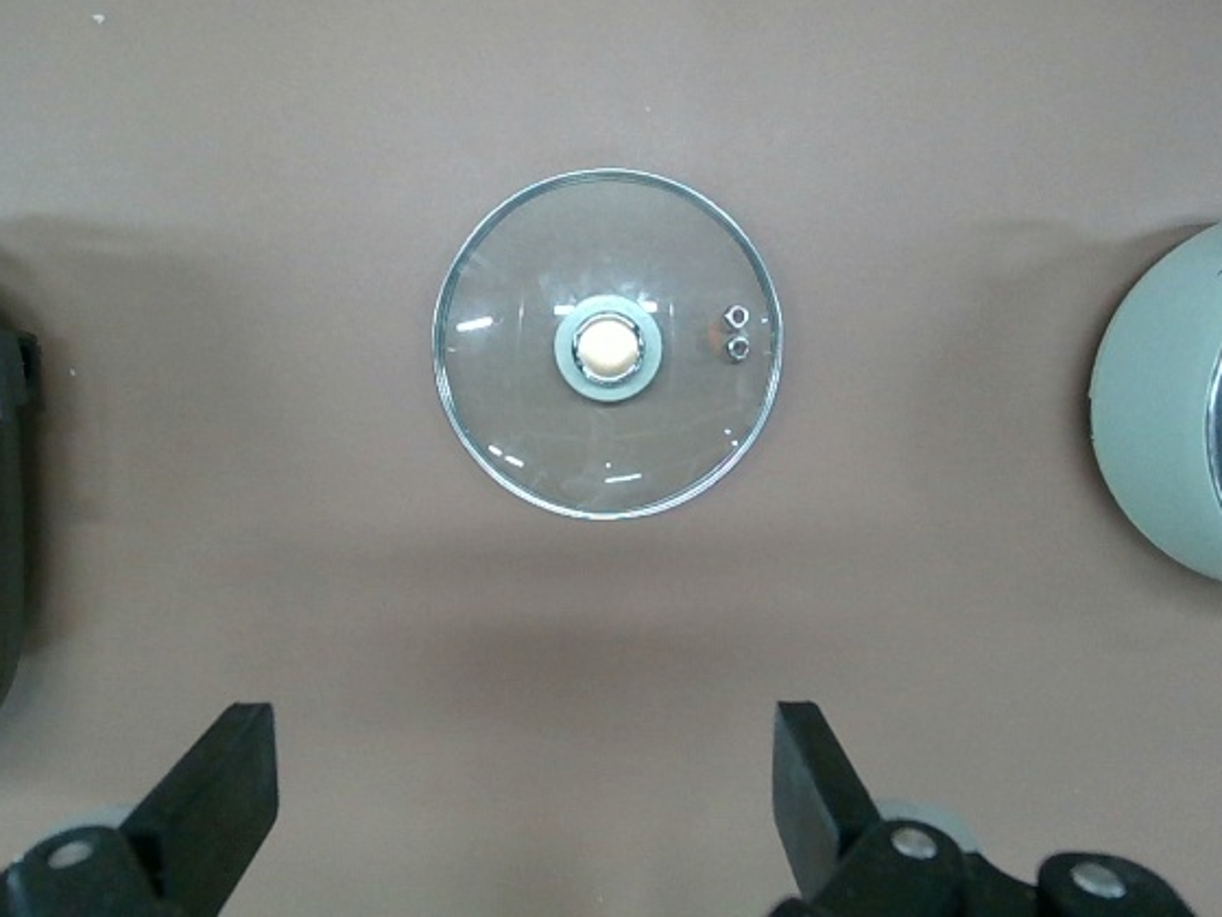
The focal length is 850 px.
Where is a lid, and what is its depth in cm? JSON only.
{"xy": [609, 317], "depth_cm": 54.6}
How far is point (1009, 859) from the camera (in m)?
0.602
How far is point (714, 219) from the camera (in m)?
0.576
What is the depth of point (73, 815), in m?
0.625
